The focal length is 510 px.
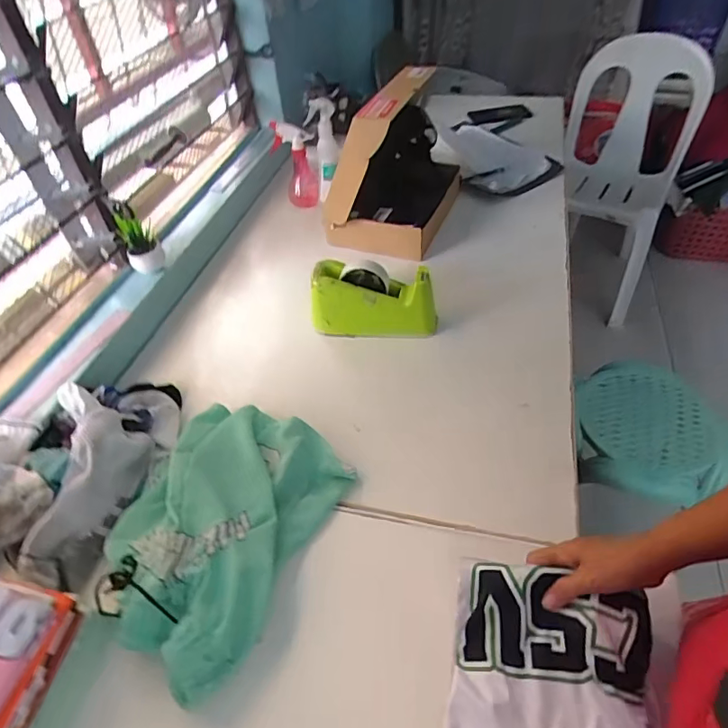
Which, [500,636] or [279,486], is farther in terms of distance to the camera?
[279,486]

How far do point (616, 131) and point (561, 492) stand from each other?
1.498 metres

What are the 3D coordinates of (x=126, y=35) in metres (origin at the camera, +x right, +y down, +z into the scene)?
(-0.605, -0.837, 1.309)

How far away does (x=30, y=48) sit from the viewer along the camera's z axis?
0.694 m

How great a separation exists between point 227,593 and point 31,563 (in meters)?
0.223

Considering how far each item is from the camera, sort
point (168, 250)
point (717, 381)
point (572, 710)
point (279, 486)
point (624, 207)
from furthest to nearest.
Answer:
point (717, 381) → point (624, 207) → point (168, 250) → point (279, 486) → point (572, 710)

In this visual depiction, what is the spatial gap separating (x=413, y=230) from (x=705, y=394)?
1539 mm

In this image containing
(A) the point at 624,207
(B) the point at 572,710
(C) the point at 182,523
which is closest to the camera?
(B) the point at 572,710

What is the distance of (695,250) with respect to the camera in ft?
6.046

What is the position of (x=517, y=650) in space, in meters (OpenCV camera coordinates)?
(0.146, 0.273, 0.488)

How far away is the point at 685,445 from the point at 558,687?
2.223 feet

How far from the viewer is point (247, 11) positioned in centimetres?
125.7

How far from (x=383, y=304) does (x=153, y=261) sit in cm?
43.3

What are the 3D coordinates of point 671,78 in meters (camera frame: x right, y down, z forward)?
(0.965, -0.894, 1.612)

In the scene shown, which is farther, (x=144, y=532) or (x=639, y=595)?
(x=144, y=532)

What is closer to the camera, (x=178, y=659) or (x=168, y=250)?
(x=178, y=659)

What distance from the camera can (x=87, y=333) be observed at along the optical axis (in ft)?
2.741

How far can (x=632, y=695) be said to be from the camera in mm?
454

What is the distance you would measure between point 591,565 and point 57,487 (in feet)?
1.930

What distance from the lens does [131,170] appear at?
3.696ft

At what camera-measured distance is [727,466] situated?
949mm

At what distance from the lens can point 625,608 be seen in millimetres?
475

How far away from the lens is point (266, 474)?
628mm
